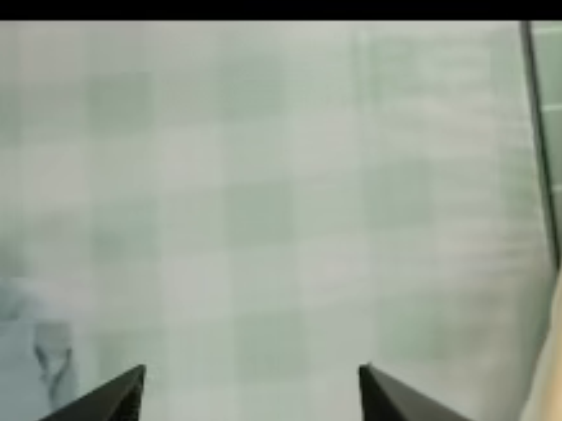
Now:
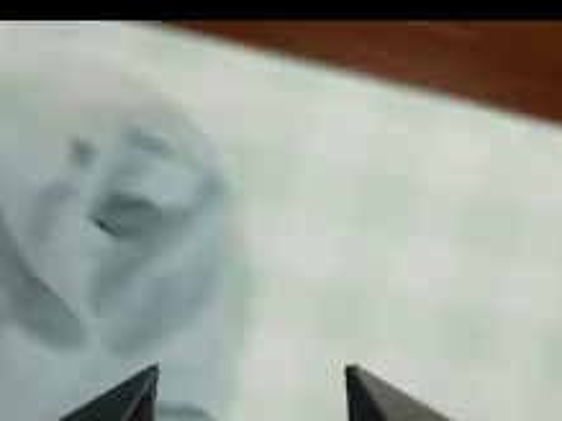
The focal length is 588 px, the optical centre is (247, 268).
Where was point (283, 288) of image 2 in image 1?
[61, 227]
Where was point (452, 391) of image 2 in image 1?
[278, 280]
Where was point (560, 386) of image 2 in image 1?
[402, 239]
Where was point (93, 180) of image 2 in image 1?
out of view
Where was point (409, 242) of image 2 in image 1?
[180, 139]
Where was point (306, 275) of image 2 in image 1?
[81, 207]
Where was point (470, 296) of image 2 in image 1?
[267, 174]
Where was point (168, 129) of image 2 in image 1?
out of view
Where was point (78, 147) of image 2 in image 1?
out of view
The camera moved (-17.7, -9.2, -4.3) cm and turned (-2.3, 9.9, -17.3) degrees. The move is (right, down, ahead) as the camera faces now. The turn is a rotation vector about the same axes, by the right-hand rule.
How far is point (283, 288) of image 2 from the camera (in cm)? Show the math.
In image 1: (61, 227)
Lens distortion: small
Corrected for the turn = (61, 227) rotated by (2.3, -9.9, 17.3) degrees = (-32, 126)
Disparity in x = -32 - 283 = -315 px
Pixels from centre = -32 - 247 = -279 px
Depth = (focal length * move right - pixels from centre * move ahead) / disparity = (588 * (-17.7) - (-279) * (-4.3)) / (-315) = (-10407.6 - 1199.7) / (-315) = -11607.3 / (-315) = 36.8 cm
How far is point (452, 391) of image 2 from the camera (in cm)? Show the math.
In image 1: (278, 280)
Lens distortion: small
Corrected for the turn = (278, 280) rotated by (2.3, -9.9, 17.3) degrees = (176, 250)
Disparity in x = 176 - 452 = -276 px
Pixels from centre = 176 - 247 = -71 px
Depth = (focal length * move right - pixels from centre * move ahead) / disparity = (588 * (-17.7) - (-71) * (-4.3)) / (-276) = (-10407.6 - 305.3) / (-276) = -10712.9 / (-276) = 38.8 cm
